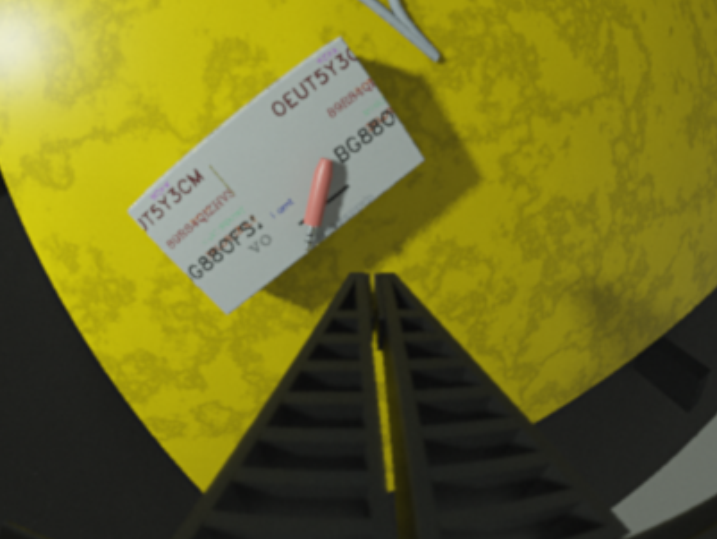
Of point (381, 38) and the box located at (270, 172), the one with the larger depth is point (381, 38).
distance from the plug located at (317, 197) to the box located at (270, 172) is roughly 0.026 m
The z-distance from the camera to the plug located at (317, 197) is 0.191 m.
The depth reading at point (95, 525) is 1.451 m.
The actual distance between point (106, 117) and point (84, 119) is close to 0.015 m.
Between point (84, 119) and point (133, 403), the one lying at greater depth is point (133, 403).
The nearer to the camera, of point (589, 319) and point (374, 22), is point (374, 22).
